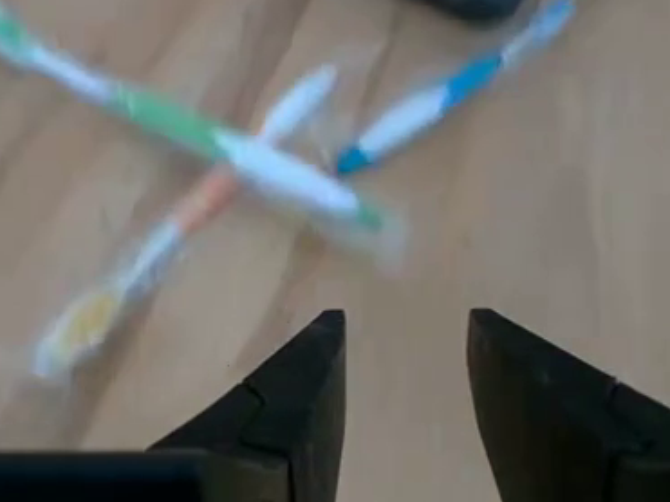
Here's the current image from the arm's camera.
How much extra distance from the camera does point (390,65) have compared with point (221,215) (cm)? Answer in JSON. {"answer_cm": 6.2}
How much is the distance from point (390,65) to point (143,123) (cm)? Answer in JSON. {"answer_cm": 12.3}
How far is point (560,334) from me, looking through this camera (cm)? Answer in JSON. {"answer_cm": 22.8}
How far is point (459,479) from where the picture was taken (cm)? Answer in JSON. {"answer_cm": 19.2}
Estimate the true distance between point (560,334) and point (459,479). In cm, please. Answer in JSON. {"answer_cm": 7.3}
